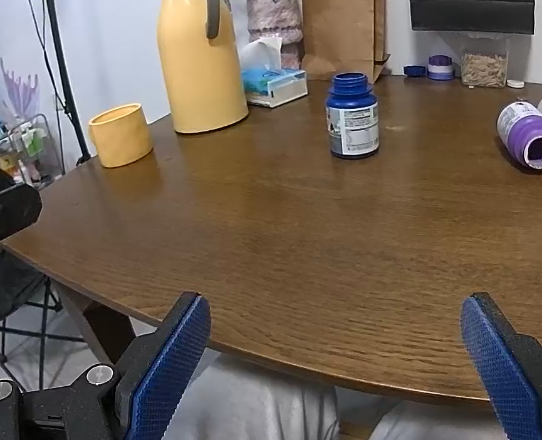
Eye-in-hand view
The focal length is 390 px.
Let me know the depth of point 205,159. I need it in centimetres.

Close to 53.2 centimetres.

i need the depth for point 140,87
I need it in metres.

1.274 metres.

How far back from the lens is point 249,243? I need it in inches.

13.6 inches or so.

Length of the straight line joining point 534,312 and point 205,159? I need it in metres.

That's roughly 0.444 metres.

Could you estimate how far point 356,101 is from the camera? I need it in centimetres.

That's 42.1 centimetres.

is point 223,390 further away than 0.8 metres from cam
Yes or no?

No

